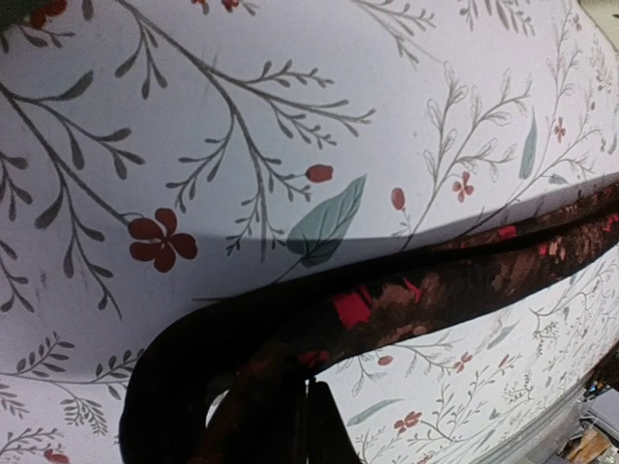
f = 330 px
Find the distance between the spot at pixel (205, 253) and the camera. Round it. 4 in or so.
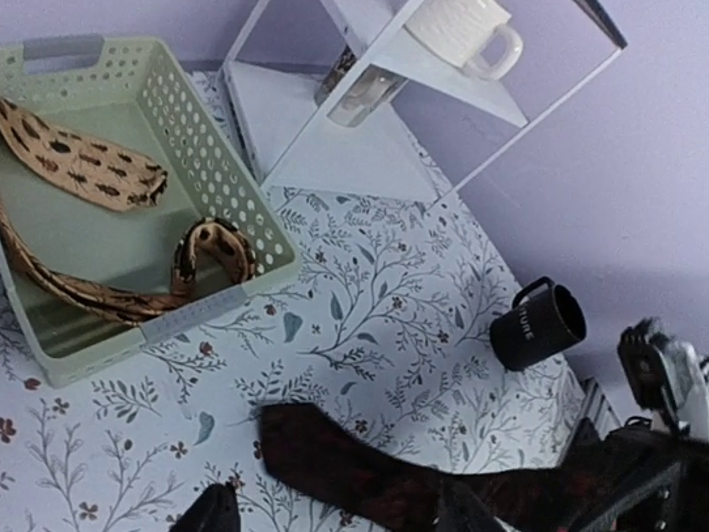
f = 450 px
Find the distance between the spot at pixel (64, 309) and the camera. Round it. 11 in or so.
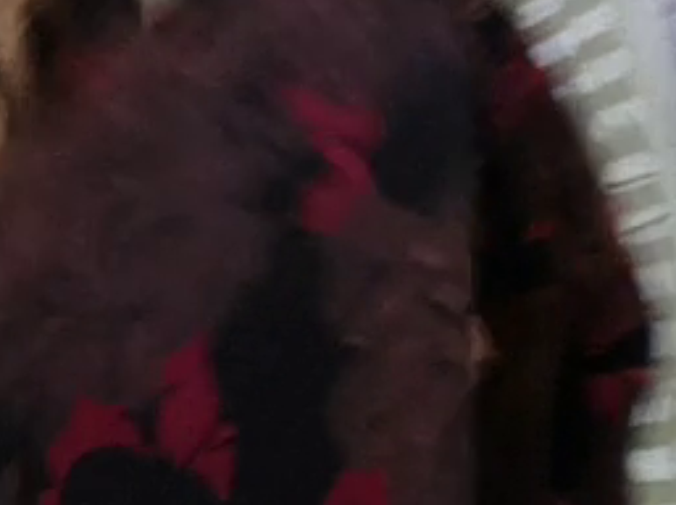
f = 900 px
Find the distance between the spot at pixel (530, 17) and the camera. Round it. 10 in or so.
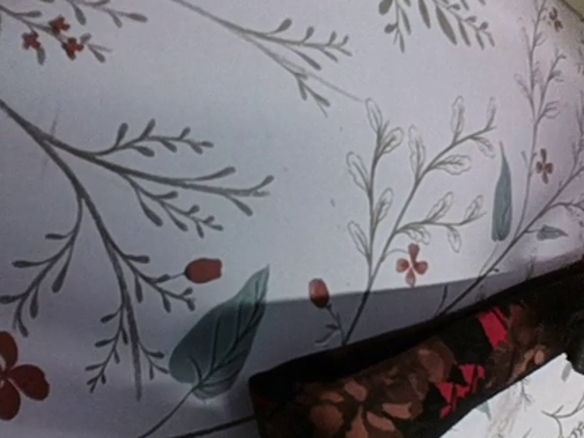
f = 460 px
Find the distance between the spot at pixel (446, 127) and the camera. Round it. 5 in or so.
